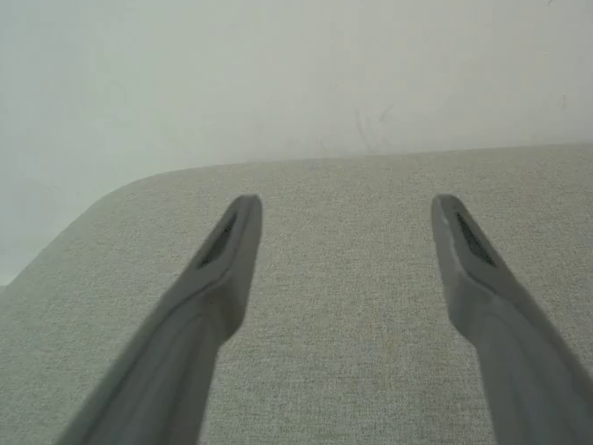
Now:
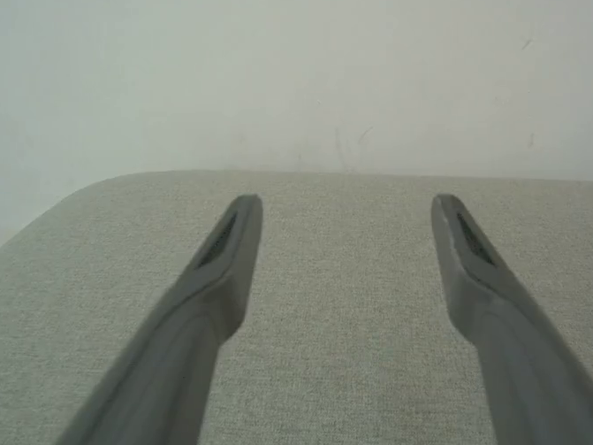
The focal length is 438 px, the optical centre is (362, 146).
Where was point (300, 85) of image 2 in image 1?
[315, 68]
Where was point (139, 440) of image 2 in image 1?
on the gripper
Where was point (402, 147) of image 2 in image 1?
[427, 122]
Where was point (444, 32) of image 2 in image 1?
out of view
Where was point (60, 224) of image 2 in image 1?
[88, 231]
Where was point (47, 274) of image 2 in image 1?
[76, 284]
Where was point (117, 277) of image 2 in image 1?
[144, 282]
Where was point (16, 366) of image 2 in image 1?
[50, 381]
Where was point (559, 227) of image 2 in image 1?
out of view
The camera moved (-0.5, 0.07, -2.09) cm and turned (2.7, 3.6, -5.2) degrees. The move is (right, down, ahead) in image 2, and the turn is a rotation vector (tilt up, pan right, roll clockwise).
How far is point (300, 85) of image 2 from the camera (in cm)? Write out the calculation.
Same point in image 1: (315, 68)
Lens distortion: small
With the camera's turn undone = (315, 68) rotated by (-2.7, -3.6, 5.2) degrees = (294, 83)
Parallax in x = 294 - 300 = -6 px, too small to triangulate
Depth by eye ~ 58.9 cm
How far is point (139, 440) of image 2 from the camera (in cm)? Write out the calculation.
Same point in image 1: it moves with the camera, so can't triangulate
Depth by eye ~ 5.3 cm
